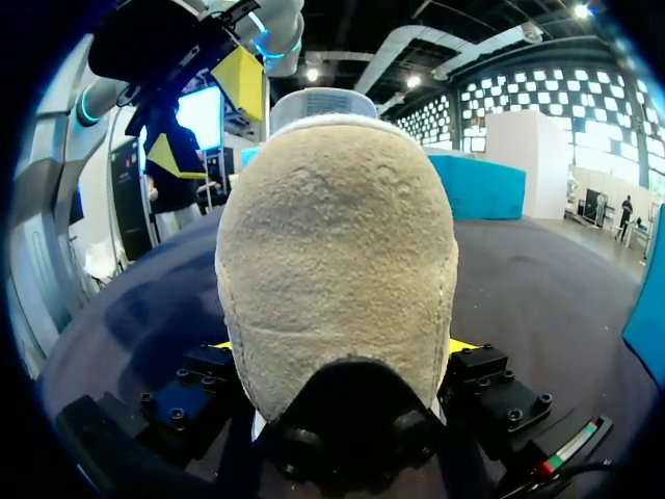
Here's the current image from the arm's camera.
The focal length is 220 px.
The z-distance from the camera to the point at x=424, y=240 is 2.1 in.
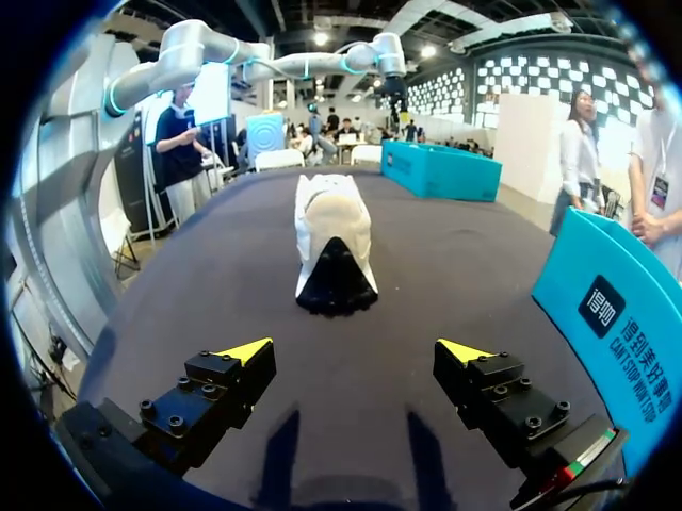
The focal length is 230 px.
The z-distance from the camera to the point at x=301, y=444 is 4.7 in.
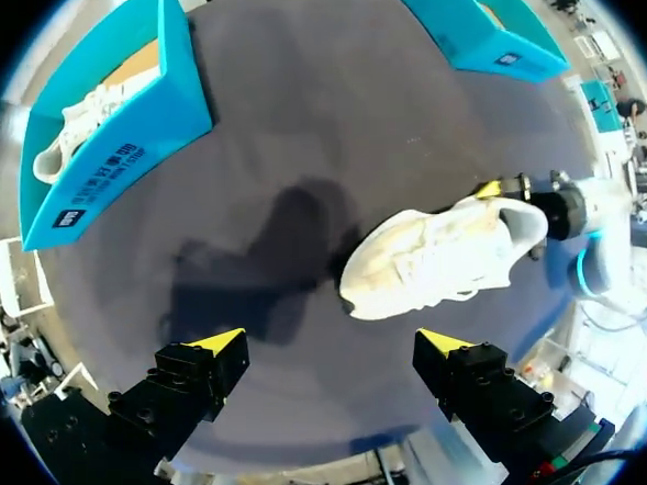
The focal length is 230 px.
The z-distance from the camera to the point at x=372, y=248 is 9.9 in.
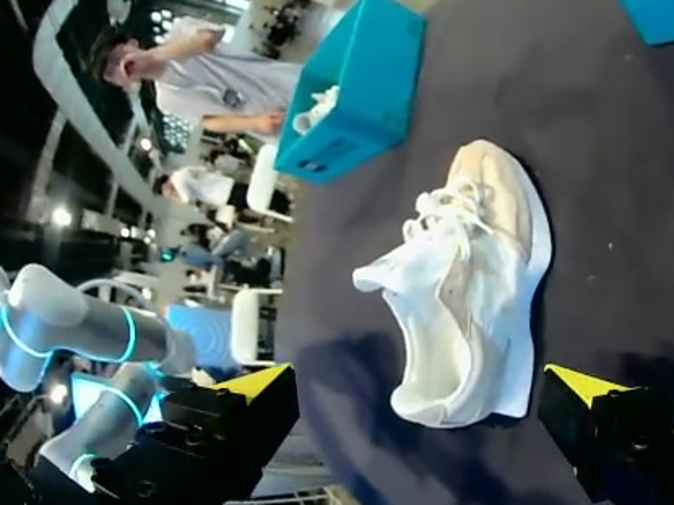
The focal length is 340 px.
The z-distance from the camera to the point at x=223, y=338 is 127.4 in.
